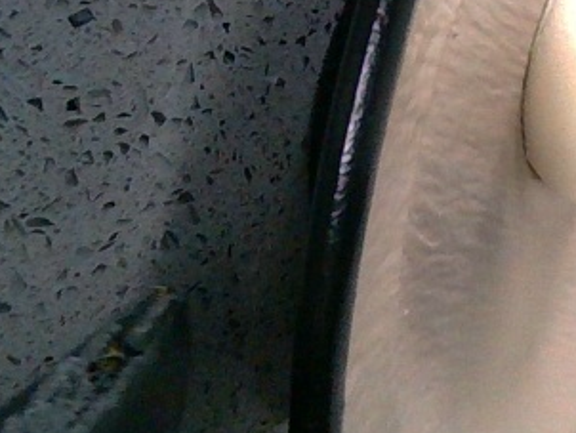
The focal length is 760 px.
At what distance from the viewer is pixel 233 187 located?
0.131 m

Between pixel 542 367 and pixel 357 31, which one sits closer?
pixel 357 31

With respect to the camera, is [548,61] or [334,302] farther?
[548,61]

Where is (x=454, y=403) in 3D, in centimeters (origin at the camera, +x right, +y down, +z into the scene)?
(3.7, 4.1, 16.8)

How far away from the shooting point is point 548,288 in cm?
20.5

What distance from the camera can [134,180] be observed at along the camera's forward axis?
11.5 cm

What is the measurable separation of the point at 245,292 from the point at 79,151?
0.047m

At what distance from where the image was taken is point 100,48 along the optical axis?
10.3 centimetres

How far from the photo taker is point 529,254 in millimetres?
188

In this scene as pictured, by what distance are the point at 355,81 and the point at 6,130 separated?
51 mm

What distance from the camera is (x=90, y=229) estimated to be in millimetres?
112

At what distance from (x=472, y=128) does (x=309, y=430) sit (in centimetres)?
8.3

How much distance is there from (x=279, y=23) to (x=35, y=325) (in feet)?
0.195

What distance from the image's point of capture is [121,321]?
0.094 m

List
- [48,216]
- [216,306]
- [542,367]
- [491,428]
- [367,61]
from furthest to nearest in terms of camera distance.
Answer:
[542,367] → [491,428] → [216,306] → [48,216] → [367,61]

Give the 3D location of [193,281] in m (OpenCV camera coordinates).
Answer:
(-0.015, 0.010, 0.131)

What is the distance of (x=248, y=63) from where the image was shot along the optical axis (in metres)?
0.125

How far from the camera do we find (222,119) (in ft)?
0.408

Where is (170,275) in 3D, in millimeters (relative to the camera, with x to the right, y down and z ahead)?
(-18, 9, 127)

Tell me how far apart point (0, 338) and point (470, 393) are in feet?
0.353

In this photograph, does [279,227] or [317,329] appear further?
[279,227]

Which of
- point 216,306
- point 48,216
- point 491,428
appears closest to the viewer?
point 48,216
